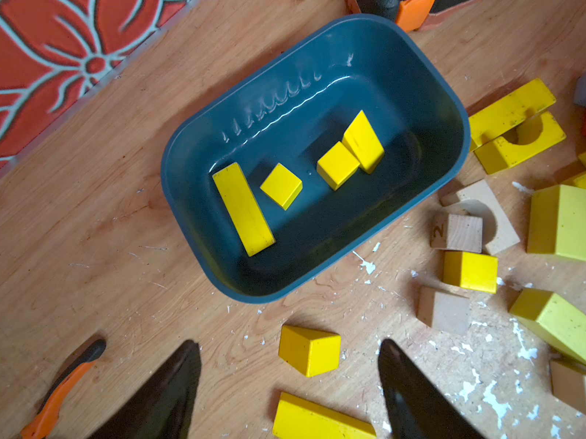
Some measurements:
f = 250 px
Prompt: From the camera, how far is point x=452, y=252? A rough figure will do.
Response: 24 cm

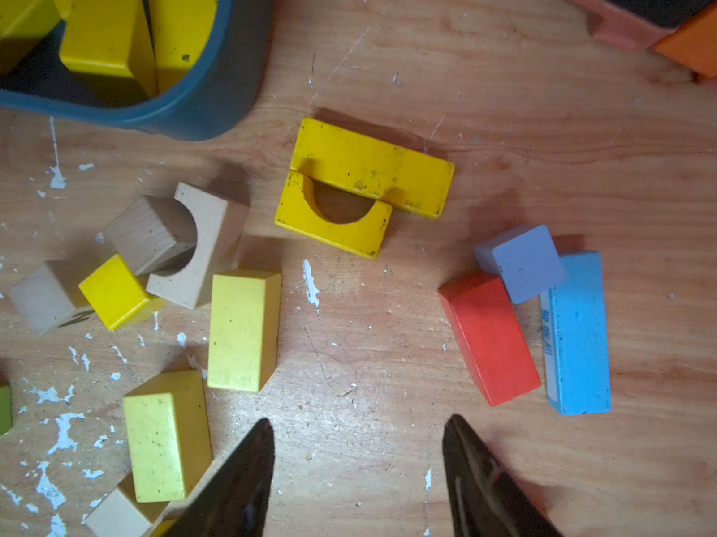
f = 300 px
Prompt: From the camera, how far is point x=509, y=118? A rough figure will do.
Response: 18 cm

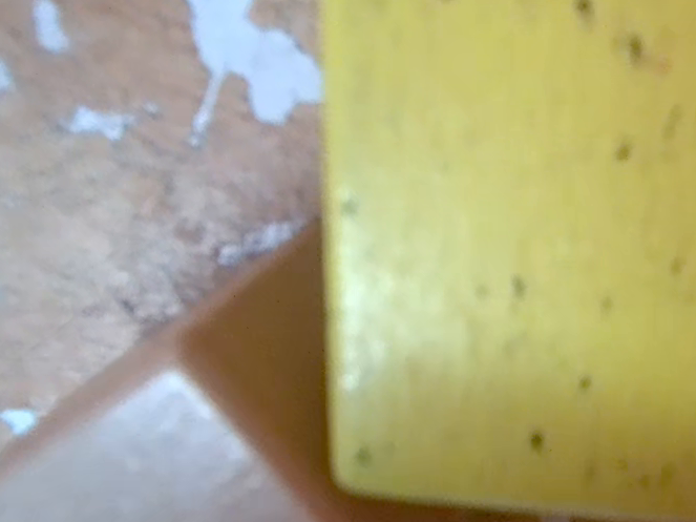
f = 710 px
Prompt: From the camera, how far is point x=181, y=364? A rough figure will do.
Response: 6 cm

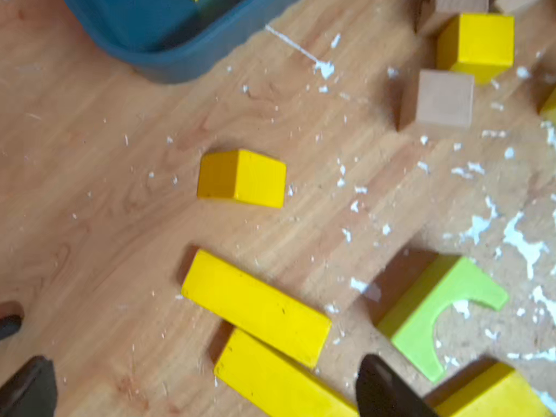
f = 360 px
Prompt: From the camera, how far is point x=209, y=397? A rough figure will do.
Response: 24 cm

